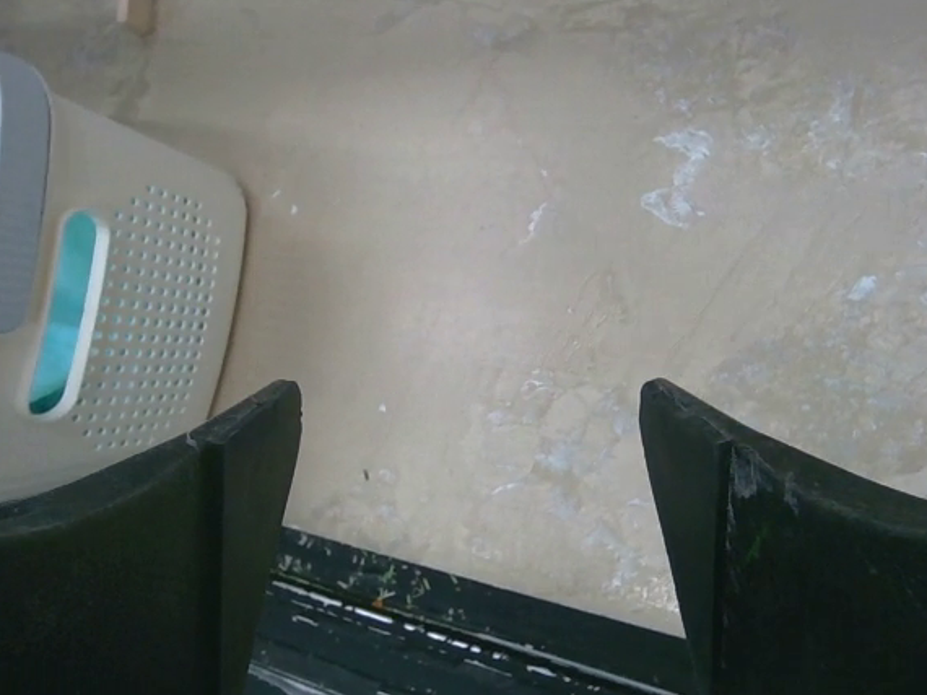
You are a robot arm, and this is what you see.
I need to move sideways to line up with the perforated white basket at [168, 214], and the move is 19.5 cm to the left.
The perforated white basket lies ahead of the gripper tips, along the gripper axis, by 22.9 cm.
